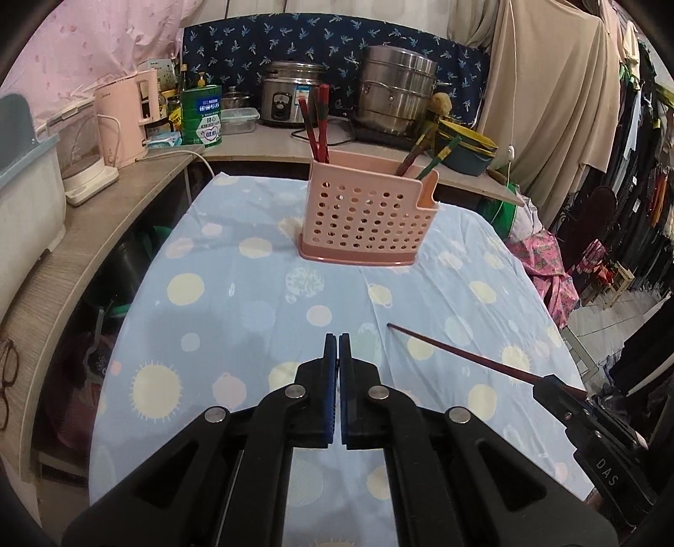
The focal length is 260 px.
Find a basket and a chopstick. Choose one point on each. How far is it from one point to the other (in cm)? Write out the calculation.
Basket: pixel (366, 215), depth ≈ 32.6 cm
Chopstick: pixel (303, 101), depth ≈ 21.4 cm
Offset in the image plane ≈ 11.9 cm
Depth offset = 32.6 − 21.4 = 11.2 cm
Distance = √(offset in the image plane² + depth offset²) = √(11.9² + 11.2²) = 16.3 cm
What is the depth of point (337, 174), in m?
0.283
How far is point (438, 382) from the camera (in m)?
0.262
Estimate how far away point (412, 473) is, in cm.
4.5
